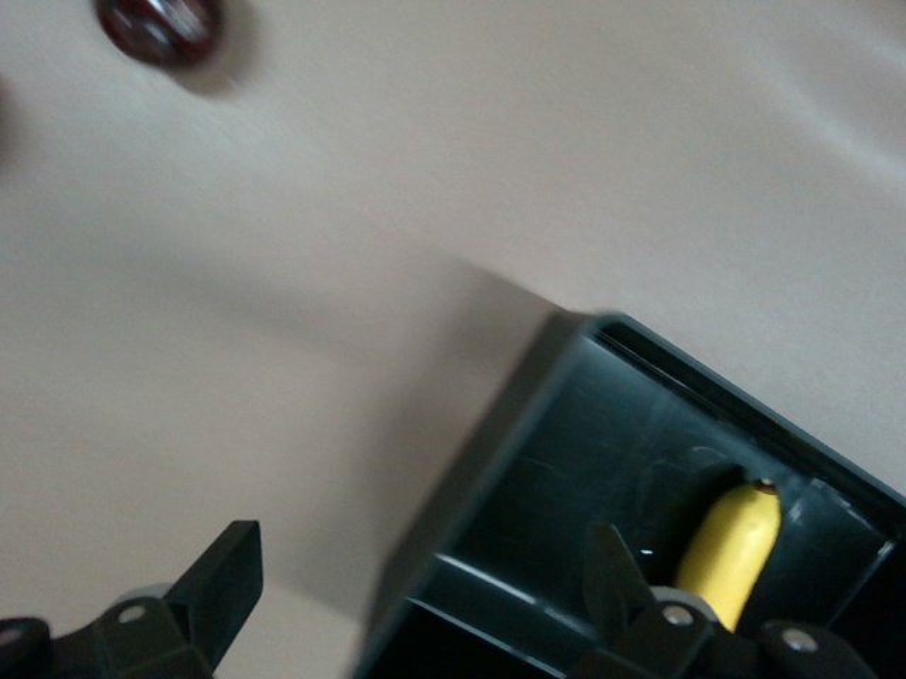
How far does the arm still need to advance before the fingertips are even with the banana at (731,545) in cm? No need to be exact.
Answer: about 17 cm
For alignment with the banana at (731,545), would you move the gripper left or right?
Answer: right
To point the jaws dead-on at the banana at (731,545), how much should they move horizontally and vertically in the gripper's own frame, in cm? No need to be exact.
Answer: right by 18 cm, then down by 8 cm
